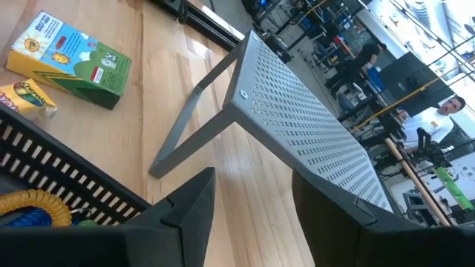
In image space from the wrist cam, does the gripper go up or down toward the green-white packet?
(a) down
(b) up
Answer:
b
How much does the wrist need to advance for the fingertips to be even with the green-white packet?
(a) 8.9 cm
(b) 16.1 cm
Answer:
b
I'm aiming for the green-white packet: left or right from here?
(a) left
(b) right
Answer:
a
